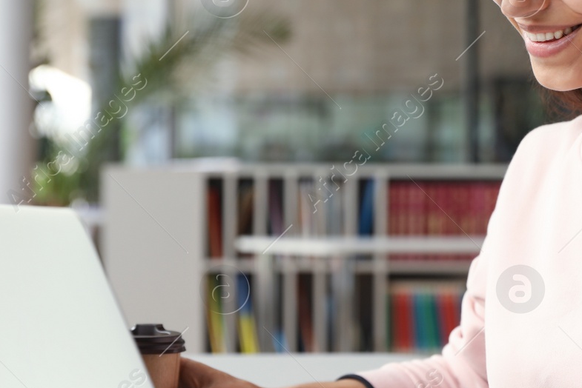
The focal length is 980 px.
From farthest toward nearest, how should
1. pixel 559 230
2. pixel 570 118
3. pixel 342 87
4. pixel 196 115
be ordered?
pixel 342 87 > pixel 196 115 > pixel 570 118 > pixel 559 230

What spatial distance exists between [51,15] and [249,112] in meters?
1.14

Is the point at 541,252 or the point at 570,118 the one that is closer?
the point at 541,252

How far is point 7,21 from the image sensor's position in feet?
13.1

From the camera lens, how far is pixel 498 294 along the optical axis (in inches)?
46.6

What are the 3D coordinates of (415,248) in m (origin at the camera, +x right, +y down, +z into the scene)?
(0.52, 0.23, 4.07)

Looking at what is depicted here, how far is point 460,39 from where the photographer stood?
18.8 ft

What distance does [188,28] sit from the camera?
15.9ft

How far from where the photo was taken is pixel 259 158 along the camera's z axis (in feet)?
17.5

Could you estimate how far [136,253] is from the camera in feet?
13.2

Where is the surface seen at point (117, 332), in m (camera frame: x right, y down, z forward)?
(-0.12, 0.10, 0.72)

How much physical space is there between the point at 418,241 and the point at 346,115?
5.25 ft

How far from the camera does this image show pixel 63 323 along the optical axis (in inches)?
30.8

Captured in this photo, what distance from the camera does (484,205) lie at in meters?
4.06

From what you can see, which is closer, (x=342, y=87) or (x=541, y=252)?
(x=541, y=252)

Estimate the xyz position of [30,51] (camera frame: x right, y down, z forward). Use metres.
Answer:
(-1.06, -0.59, 4.09)

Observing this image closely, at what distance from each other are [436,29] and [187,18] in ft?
5.50

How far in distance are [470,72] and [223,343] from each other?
6.99 feet

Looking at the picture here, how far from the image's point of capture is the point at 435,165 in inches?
180

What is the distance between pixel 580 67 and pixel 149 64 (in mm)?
3828

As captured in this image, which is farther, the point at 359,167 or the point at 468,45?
the point at 468,45

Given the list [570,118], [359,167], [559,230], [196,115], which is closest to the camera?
[559,230]

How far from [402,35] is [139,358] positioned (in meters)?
5.49
